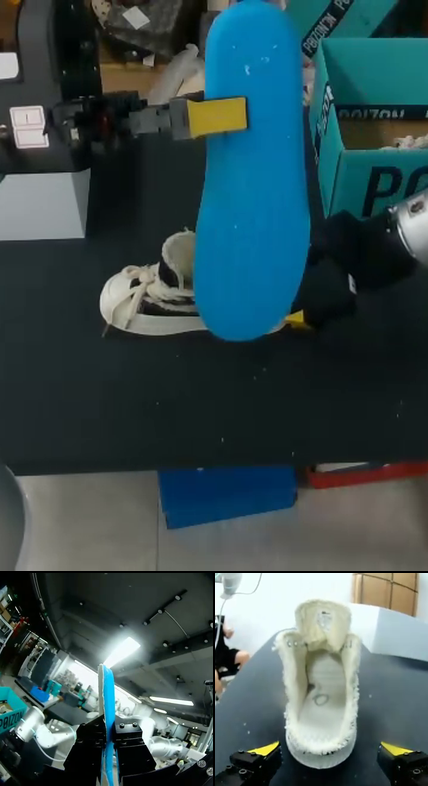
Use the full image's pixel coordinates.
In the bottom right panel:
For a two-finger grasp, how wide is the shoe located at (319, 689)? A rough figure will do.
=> 0.07m
